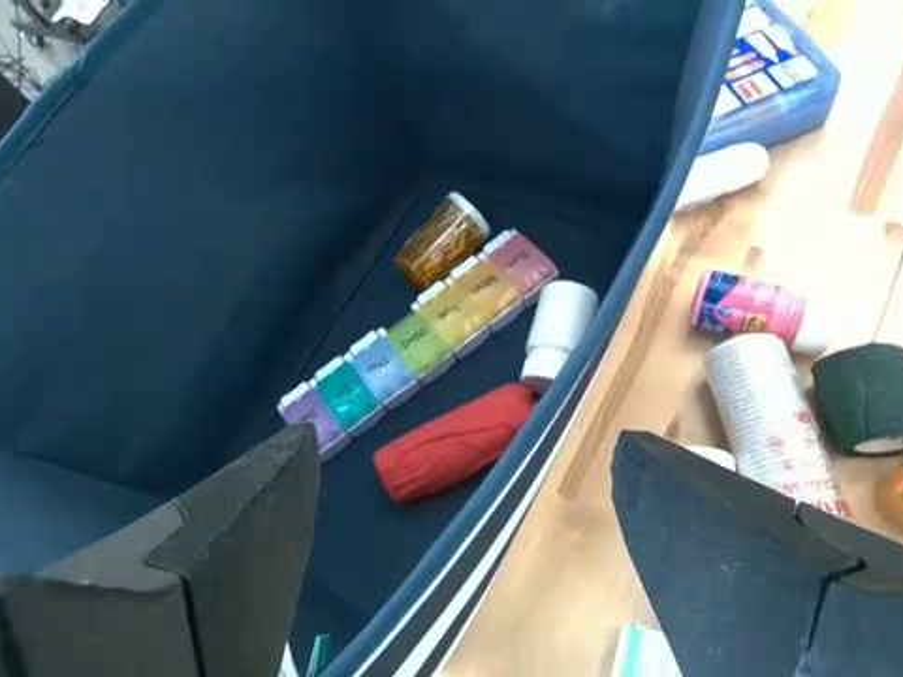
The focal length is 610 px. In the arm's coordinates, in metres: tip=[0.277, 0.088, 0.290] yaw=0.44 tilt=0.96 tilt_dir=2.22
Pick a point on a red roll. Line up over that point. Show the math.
Red roll: at (452, 442)
Going straight down, the gripper lands at: (576, 647)
Offset right in the image ≈ -0.059 m
Offset up in the image ≈ 0.115 m
Image right, in the arm's axes = (cos(yaw), sin(yaw)) = (cos(0.44), sin(0.44)) = (0.905, 0.426)
Image up, in the arm's axes = (-sin(yaw), cos(yaw)) = (-0.426, 0.905)
Move = offset right × image right + offset up × image up = -0.059 × (0.905, 0.426) + 0.115 × (-0.426, 0.905) = (-0.102, 0.079) m
Target = tip + move = (0.277, 0.088) + (-0.102, 0.079) = (0.175, 0.167) m
Length of the move = √((-0.102)² + 0.079²) = 0.129 m
Lined up to begin with (within 0.02 m)? 0.129 ≥ 0.02, so no
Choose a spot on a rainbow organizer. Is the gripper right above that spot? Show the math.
Rainbow organizer: at (424, 339)
Going straight down, the gripper lands at: (576, 647)
Offset right in the image ≈ -0.078 m
Offset up in the image ≈ 0.199 m
Image right, in the arm's axes = (cos(yaw), sin(yaw)) = (cos(0.44), sin(0.44)) = (0.905, 0.426)
Image up, in the arm's axes = (-sin(yaw), cos(yaw)) = (-0.426, 0.905)
Move = offset right × image right + offset up × image up = -0.078 × (0.905, 0.426) + 0.199 × (-0.426, 0.905) = (-0.155, 0.147) m
Target = tip + move = (0.277, 0.088) + (-0.155, 0.147) = (0.122, 0.235) m
Length of the move = √((-0.155)² + 0.147²) = 0.214 m
Lined up (within 0.02 m)? 0.214 ≥ 0.02, so no
